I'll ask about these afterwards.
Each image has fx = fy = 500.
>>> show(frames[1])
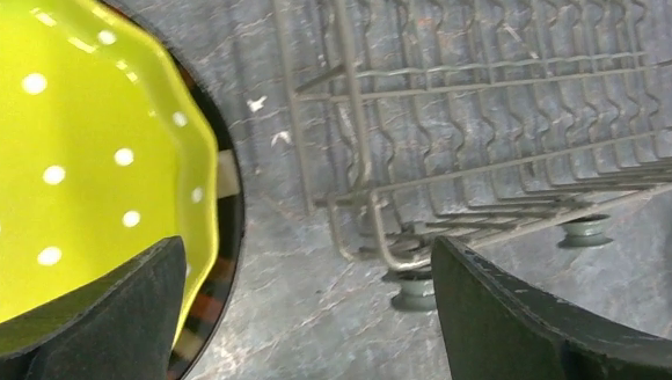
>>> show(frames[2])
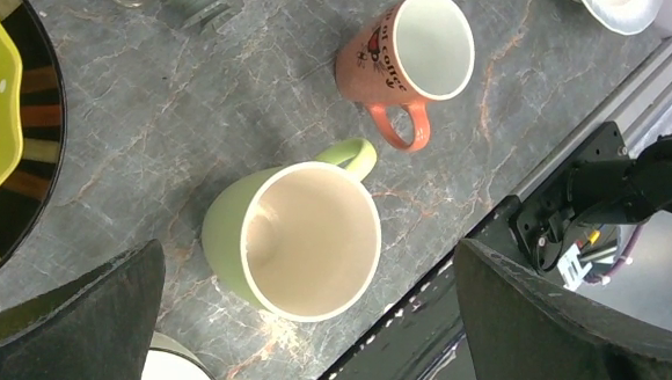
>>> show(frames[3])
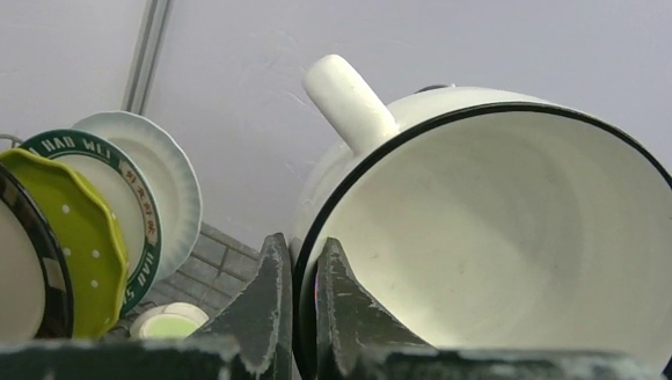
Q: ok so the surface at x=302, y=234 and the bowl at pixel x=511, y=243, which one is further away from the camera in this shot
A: bowl at pixel x=511, y=243
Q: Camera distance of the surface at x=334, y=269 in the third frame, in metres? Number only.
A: 0.115
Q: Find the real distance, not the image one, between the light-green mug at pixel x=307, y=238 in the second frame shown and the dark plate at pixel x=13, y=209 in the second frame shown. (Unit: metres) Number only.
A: 0.165
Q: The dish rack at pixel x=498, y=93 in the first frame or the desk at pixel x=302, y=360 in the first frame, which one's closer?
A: desk
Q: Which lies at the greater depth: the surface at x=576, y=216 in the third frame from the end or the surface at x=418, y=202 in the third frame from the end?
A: surface at x=418, y=202 in the third frame from the end
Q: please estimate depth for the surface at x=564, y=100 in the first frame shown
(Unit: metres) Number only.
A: 0.408
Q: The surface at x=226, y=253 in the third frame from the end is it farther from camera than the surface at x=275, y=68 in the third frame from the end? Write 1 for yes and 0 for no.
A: 0
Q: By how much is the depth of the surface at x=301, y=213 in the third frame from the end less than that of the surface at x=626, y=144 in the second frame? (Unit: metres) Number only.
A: 0.287
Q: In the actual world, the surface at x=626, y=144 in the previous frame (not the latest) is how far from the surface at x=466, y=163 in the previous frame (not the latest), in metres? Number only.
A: 0.255
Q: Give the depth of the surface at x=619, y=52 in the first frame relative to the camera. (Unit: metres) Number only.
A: 0.443
